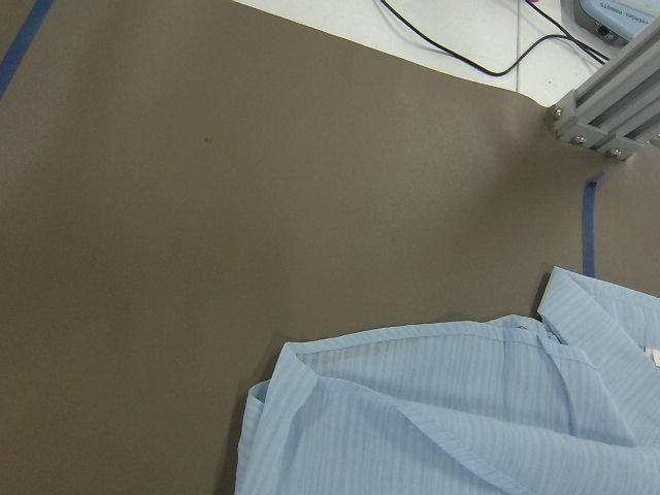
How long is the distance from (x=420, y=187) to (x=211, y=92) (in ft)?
0.494

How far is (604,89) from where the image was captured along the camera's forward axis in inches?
12.85

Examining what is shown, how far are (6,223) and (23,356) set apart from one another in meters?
0.071

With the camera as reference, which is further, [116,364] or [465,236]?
[465,236]

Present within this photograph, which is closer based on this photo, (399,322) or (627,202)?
(399,322)

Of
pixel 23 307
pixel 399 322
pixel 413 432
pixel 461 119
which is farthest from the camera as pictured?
pixel 461 119

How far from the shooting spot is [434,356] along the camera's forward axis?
287 millimetres

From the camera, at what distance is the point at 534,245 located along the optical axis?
1.099 ft

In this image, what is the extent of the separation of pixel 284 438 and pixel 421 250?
5.60 inches

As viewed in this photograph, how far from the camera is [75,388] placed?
0.233m

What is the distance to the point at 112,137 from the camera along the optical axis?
0.282 meters

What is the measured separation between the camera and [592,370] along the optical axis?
0.304m

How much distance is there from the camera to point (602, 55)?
0.583 metres

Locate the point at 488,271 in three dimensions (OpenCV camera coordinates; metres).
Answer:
(0.105, 0.014, 0.318)

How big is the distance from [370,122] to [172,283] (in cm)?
17.3

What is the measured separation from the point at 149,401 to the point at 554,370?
0.242m

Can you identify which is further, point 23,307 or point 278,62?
point 278,62

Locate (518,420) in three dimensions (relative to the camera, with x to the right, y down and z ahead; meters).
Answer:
(0.112, 0.102, 0.287)

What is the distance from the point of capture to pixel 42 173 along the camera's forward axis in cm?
26.4

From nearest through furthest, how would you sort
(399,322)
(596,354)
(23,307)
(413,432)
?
(23,307) → (413,432) → (399,322) → (596,354)

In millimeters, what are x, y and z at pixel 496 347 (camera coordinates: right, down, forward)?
(104, 60, 299)

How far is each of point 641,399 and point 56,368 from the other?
352 millimetres

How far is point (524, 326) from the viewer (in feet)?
1.009
